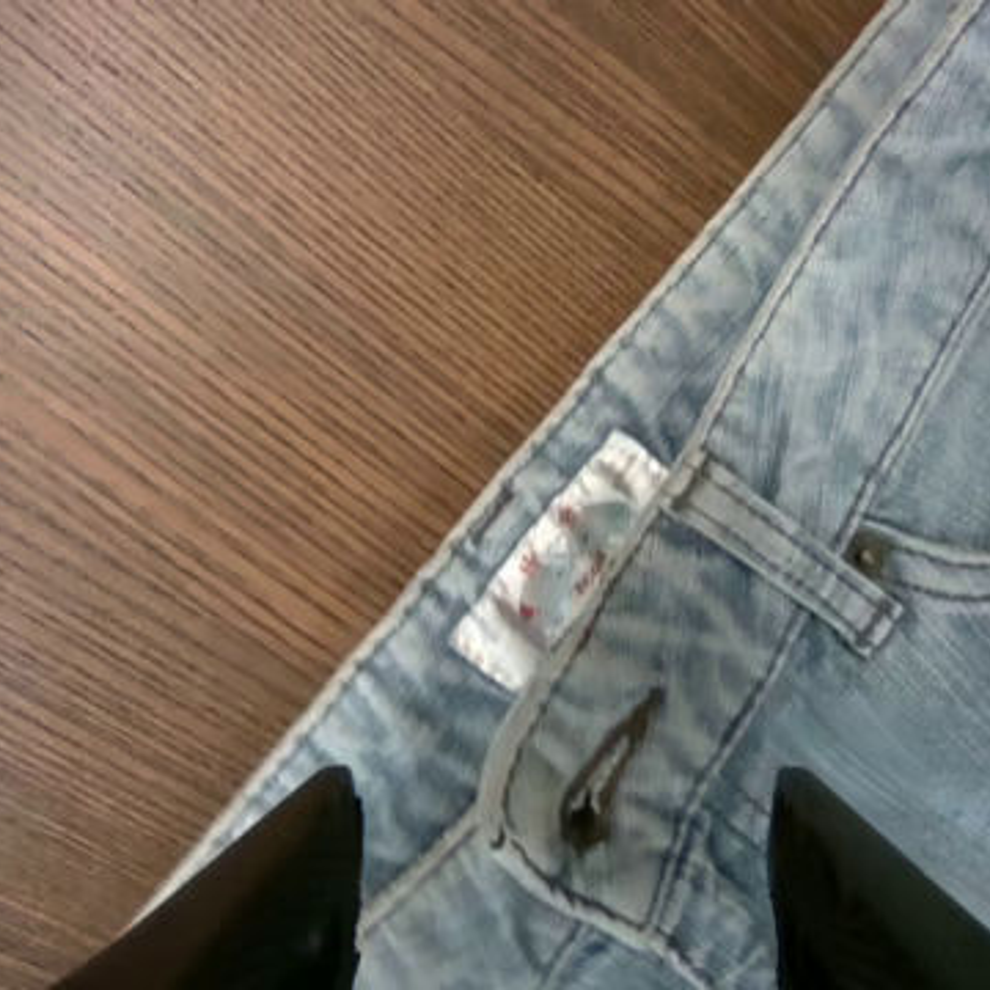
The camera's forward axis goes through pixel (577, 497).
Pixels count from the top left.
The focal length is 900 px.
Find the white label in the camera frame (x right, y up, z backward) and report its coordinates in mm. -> (-9, -22, -174)
